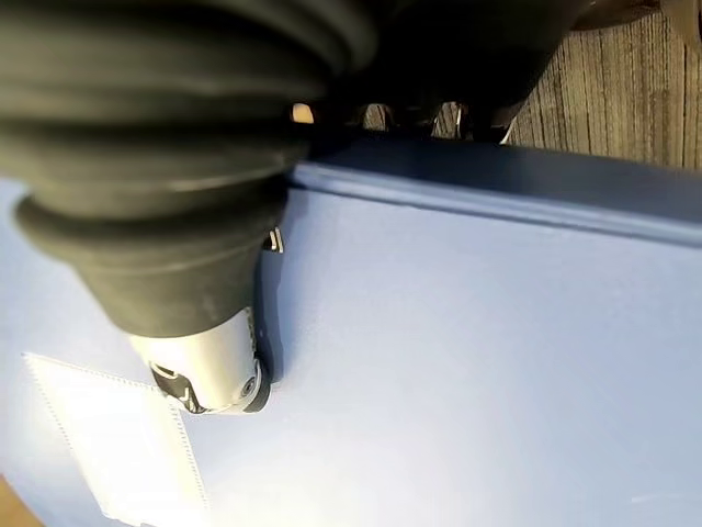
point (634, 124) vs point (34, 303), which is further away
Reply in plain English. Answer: Point (634, 124) is further.
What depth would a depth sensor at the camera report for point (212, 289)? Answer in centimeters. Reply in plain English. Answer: 7.2 centimetres from the camera.
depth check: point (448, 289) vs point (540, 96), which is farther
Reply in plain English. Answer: The more distant is point (540, 96).
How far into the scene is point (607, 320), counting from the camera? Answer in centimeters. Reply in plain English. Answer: Point (607, 320) sits about 6.8 centimetres away.
